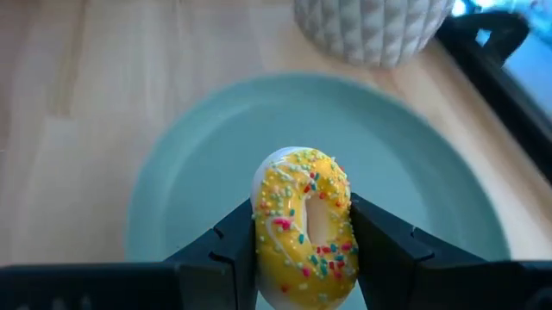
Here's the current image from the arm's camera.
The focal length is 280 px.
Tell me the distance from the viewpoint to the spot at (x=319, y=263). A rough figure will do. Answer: About 0.08 meters.
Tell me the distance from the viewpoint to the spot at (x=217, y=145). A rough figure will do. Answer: About 0.16 meters.
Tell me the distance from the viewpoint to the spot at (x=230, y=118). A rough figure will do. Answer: About 0.17 meters.
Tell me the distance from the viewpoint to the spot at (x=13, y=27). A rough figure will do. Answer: About 0.19 meters.
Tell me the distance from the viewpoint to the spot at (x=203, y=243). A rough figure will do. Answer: About 0.07 meters.
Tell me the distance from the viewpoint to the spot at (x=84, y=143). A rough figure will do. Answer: About 0.15 meters.
